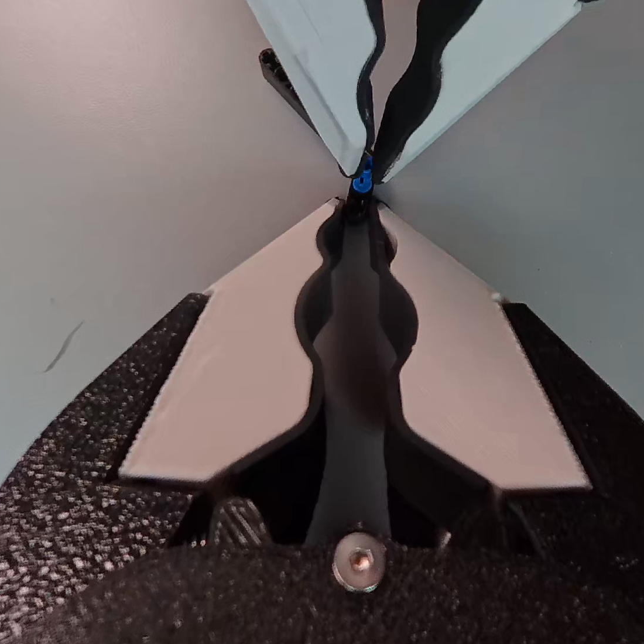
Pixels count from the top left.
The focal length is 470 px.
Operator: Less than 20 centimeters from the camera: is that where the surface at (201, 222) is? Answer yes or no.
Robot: Yes.
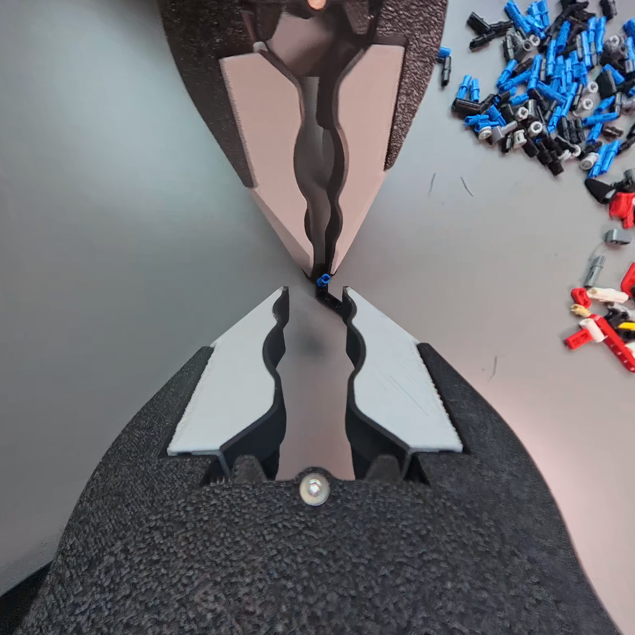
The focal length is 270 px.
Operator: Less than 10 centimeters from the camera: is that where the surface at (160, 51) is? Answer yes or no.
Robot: No.
